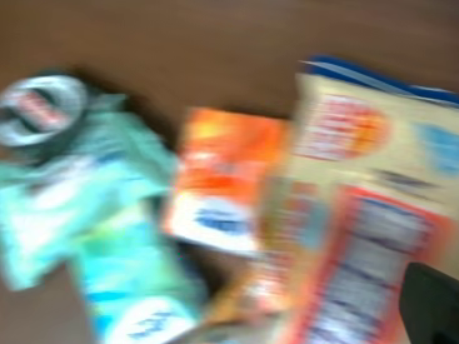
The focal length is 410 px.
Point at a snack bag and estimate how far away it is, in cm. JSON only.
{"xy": [230, 145], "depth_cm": 21.6}
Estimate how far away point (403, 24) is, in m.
0.245
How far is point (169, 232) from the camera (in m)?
0.213
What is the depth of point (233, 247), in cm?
20.3
